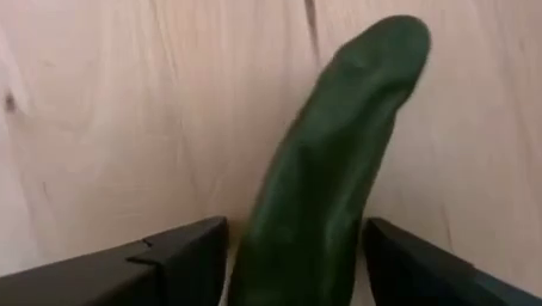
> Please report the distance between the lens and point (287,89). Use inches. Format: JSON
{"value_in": 4.1}
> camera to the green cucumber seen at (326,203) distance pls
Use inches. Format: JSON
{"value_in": 3.8}
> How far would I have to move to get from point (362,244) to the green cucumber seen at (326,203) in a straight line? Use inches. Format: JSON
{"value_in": 0.7}
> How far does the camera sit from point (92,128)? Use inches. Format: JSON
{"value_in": 4.1}
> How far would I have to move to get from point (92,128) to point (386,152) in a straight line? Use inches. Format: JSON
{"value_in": 3.1}
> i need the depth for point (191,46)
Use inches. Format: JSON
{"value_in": 4.1}
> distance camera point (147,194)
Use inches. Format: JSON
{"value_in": 4.1}
